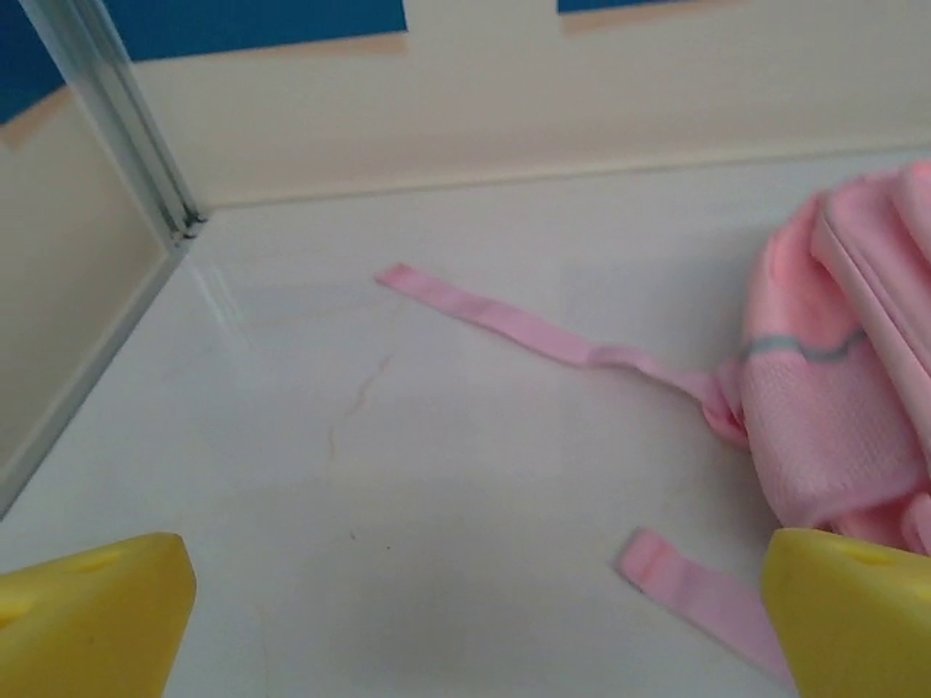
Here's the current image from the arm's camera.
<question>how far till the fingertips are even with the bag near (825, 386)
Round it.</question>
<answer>roughly 14 centimeters</answer>
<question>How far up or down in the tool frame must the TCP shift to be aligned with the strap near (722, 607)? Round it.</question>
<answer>down: 13 centimeters</answer>
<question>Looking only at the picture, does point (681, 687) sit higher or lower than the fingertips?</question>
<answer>lower</answer>
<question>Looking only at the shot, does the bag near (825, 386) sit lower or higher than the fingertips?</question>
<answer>higher</answer>
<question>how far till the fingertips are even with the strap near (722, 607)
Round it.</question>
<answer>roughly 10 centimeters</answer>
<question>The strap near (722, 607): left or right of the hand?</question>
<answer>right</answer>
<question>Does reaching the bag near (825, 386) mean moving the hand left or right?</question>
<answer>right</answer>
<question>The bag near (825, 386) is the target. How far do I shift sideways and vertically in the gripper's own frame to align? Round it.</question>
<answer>right: 15 centimeters / down: 5 centimeters</answer>
